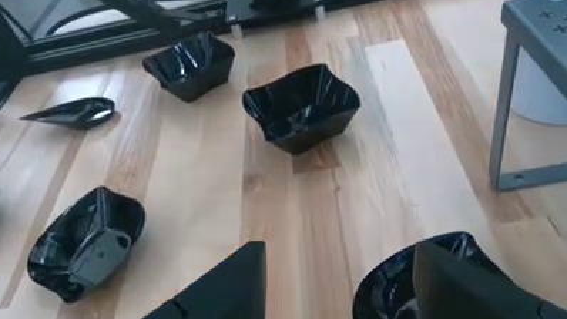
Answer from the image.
[request] depth of the point at x=537, y=17
Give it in centimetres. Return JSON.
[reply] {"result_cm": 23.2}
[request] The point at x=289, y=304 is how far from the point at x=291, y=6? Give it in centimetres. Return JSON.
[reply] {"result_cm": 40.3}
[request] Need depth of the dark plate near x=403, y=315 from the camera. Give it in centimetres. Return JSON.
[reply] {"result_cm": 25.6}
[request] Please report the distance between the lens and the point at x=540, y=251. Give it in centimetres. Return JSON.
[reply] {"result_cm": 28.3}
[request] As seen in the photo, which lies farther from the camera: the point at x=14, y=124 or the point at x=513, y=184? Return JSON.
[reply] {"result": "point at x=14, y=124"}
